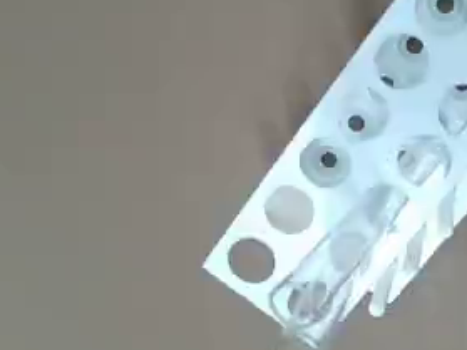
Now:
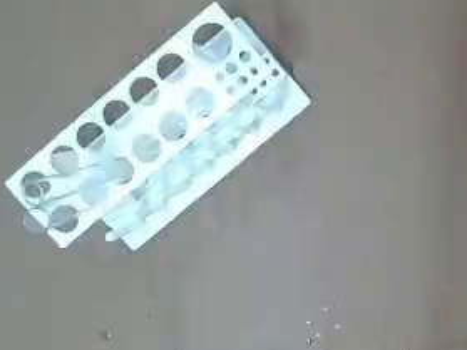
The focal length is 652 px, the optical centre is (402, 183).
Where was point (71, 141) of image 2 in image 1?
[295, 177]
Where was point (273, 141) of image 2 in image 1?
out of view
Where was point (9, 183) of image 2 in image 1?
[208, 263]
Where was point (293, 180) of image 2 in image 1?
out of view
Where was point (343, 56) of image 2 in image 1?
out of view
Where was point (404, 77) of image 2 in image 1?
out of view
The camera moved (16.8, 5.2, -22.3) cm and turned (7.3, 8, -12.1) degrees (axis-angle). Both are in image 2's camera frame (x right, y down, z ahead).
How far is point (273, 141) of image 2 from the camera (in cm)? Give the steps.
Same point in image 1: out of view, so can't triangulate
Depth by eye ≈ 60.3 cm
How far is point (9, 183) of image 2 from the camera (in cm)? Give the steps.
Same point in image 1: (208, 263)
Lens distortion: too large to triangulate
Depth by eye ≈ 50.8 cm
